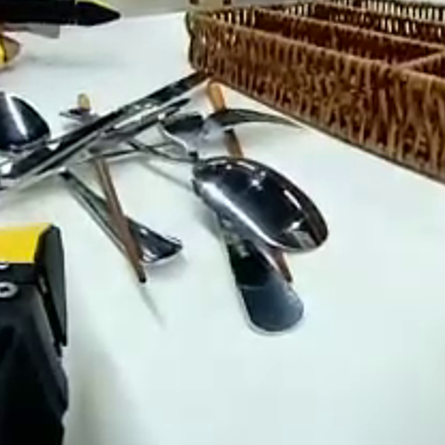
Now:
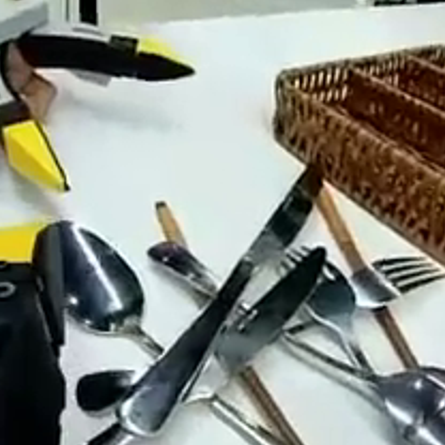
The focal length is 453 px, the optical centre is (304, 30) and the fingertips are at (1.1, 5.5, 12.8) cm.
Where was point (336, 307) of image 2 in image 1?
[188, 128]
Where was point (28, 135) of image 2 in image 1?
out of view
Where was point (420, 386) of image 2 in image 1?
[231, 167]
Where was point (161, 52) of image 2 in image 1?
[97, 0]
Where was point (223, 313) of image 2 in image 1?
[97, 127]
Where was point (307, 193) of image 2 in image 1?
[192, 80]
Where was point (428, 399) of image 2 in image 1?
[239, 176]
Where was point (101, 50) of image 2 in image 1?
[51, 4]
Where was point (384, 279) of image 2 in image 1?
[234, 114]
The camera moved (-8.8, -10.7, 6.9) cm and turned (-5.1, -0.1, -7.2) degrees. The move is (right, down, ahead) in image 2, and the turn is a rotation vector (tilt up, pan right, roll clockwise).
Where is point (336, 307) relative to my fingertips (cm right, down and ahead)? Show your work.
Match in image 1: (188, 128)
Lens distortion: too large to triangulate
Depth by eye: about 18.9 cm
Right of the camera: about 1.5 cm
Down from the camera: about 13.4 cm
Offset = (right, down, depth) - fingertips = (1.5, 13.4, 18.9) - (1.1, 5.5, 12.8) = (0.4, 7.9, 6.1) cm
Between the fingers? no
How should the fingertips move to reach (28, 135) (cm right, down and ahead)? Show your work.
Match in image 1: out of view, so can't triangulate
Depth by eye: about 20.6 cm
Right of the camera: about -14.9 cm
Down from the camera: about 5.7 cm
Offset = (right, down, depth) - fingertips = (-14.9, 5.7, 20.6) - (1.1, 5.5, 12.8) = (-16.0, 0.2, 7.8) cm
Between the fingers? no
